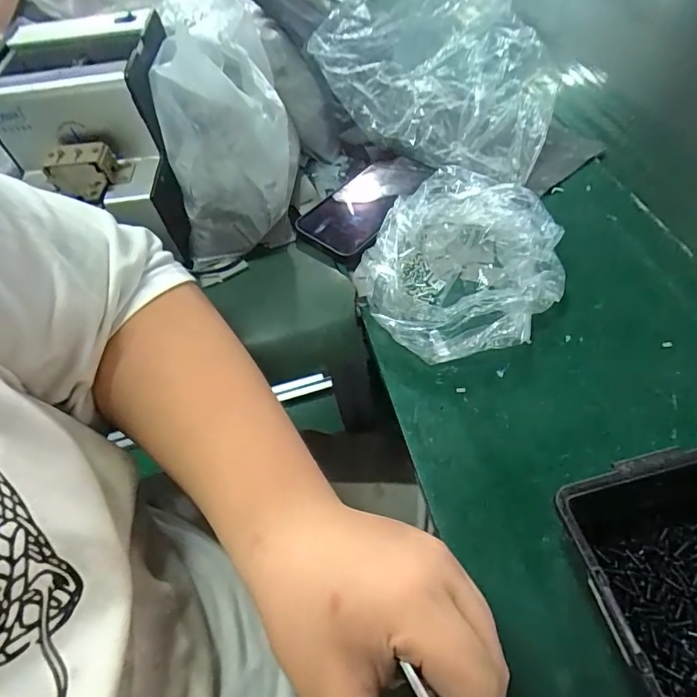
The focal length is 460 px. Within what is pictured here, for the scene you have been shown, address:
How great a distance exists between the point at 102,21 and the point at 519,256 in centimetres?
41.7

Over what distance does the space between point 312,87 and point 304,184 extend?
0.352 feet

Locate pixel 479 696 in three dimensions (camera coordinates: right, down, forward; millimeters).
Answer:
(45, 117, 156)

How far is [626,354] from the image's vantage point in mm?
342

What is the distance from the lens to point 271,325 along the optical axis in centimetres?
39.1

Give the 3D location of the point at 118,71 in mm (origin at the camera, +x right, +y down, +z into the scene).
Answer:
(-174, -211, 354)

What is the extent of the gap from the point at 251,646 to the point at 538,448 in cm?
22.0

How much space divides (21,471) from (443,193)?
1.136ft

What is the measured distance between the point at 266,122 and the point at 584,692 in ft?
1.396

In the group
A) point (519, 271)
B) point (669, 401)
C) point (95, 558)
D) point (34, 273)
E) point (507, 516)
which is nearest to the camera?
point (95, 558)

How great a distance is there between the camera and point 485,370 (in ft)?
1.138

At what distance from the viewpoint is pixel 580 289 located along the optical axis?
1.235 feet

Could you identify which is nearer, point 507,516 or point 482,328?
point 507,516

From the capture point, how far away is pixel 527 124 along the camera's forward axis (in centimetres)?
49.6

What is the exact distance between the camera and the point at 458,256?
15.24 inches

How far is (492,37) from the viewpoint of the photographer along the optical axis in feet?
1.593

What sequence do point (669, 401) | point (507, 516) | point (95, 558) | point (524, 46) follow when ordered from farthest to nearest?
1. point (524, 46)
2. point (669, 401)
3. point (507, 516)
4. point (95, 558)

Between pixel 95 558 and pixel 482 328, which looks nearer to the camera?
pixel 95 558

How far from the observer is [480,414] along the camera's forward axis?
1.086 ft

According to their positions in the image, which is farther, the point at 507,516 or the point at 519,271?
the point at 519,271

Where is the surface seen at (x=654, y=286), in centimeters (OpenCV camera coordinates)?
(25.1, -5.1, 37.3)

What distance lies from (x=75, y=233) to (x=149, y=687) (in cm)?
23.9

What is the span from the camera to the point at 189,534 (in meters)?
0.349
